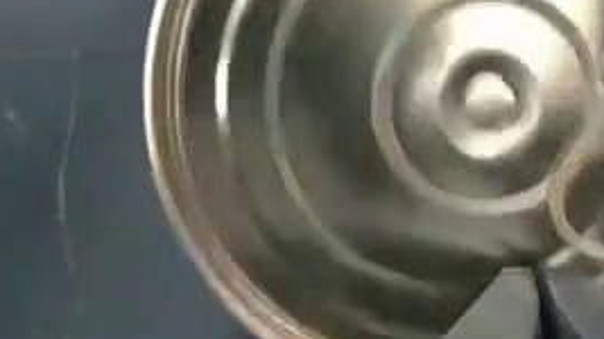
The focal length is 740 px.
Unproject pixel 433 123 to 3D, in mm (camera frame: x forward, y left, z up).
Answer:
(111, -20, 7)

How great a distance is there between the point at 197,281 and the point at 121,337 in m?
0.016

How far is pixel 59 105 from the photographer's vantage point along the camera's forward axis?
0.165m

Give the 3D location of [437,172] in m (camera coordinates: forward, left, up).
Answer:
(0.110, -0.021, -0.001)

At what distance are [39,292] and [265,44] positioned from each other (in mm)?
68

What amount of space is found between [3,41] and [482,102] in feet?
0.362

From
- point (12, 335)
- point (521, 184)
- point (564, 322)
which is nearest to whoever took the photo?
point (564, 322)

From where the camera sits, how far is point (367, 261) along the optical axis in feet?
0.365

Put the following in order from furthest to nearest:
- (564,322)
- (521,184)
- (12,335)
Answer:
(12,335) → (521,184) → (564,322)

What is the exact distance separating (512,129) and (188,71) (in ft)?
0.160

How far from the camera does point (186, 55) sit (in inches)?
4.49

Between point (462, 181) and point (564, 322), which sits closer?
point (564, 322)

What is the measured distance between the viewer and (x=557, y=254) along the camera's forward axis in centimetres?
10.5

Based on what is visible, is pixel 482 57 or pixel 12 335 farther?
pixel 12 335

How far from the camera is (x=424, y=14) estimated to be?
0.112m

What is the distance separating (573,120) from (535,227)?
0.056ft

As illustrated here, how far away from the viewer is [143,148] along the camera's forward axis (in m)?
0.160

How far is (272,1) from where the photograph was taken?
0.114 m

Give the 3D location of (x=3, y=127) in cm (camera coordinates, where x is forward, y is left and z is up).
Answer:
(16.4, 5.8, 0.8)

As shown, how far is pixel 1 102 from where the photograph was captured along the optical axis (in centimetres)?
16.6

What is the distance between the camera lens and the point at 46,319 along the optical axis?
0.146m

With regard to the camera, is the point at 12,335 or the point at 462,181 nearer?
the point at 462,181
